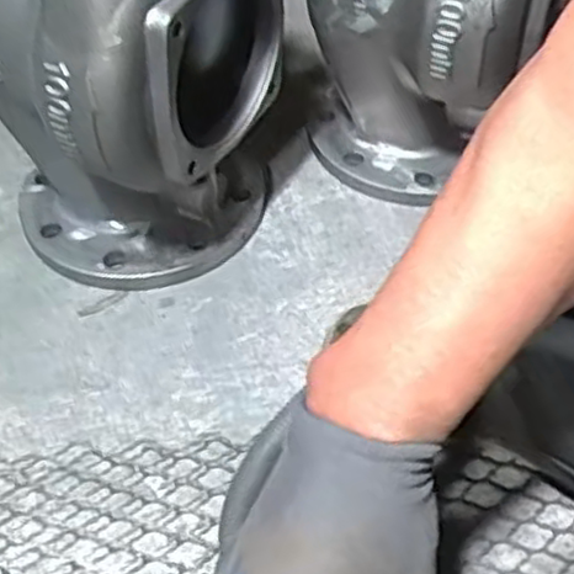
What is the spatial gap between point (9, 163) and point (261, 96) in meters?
0.278

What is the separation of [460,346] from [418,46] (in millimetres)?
399

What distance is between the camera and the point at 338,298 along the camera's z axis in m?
0.697

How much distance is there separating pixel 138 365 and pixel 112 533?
135 mm

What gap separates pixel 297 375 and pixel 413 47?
0.282m

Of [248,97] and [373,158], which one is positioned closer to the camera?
[248,97]

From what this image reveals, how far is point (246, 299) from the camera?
2.269 feet

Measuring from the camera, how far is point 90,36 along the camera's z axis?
502 millimetres

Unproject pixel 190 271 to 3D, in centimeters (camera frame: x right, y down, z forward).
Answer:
(-8.0, -1.3, 69.8)

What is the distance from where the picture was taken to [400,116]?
0.760 meters

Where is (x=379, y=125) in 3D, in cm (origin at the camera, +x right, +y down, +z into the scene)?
(8.7, -15.2, 78.2)

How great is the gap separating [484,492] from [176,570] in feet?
0.686

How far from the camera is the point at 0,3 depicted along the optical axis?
55.8 cm

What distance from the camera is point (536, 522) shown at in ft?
1.861

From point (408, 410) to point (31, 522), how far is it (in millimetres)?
313

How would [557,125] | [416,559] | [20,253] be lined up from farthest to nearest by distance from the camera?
[20,253] > [416,559] > [557,125]

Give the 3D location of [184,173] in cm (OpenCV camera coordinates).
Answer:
(-7.5, -8.3, 61.0)

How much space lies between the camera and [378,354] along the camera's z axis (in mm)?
357

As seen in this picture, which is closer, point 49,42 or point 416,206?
point 49,42

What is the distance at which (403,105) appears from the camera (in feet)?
2.454

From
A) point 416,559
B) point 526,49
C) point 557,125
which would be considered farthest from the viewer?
point 526,49

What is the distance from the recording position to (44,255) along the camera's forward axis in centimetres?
71.0

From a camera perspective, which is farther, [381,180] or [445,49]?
[381,180]
